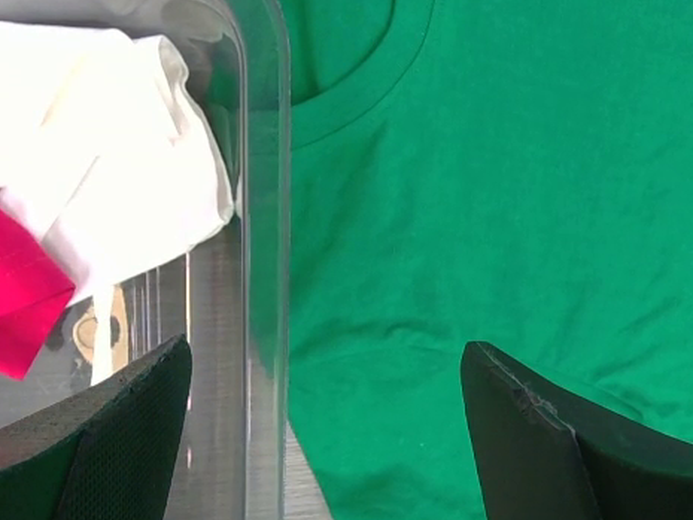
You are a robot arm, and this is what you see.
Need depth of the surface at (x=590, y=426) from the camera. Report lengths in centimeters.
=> Maybe 8.8 cm.
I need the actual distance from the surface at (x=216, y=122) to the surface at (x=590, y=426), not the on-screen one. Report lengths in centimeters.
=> I'd say 22.0 cm.
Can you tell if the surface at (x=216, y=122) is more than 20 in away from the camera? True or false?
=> false
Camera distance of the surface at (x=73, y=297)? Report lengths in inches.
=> 10.1 in.
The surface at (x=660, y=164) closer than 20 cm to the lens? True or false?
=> false
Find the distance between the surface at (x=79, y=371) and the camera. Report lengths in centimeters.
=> Around 27.6 cm.
